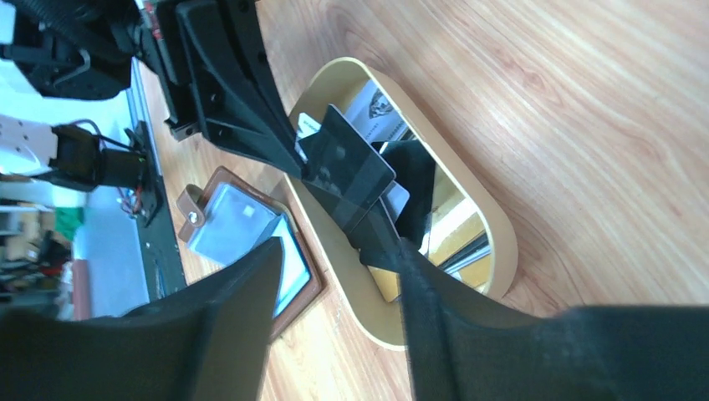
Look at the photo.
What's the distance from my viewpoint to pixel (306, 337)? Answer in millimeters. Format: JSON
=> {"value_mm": 306}
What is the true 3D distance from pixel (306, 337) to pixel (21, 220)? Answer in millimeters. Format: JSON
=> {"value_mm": 4584}
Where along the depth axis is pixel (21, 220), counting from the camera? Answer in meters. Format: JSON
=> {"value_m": 3.544}
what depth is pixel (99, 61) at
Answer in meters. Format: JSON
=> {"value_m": 0.287}
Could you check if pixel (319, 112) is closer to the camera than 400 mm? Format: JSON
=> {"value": true}
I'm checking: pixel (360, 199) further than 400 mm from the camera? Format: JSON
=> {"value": false}
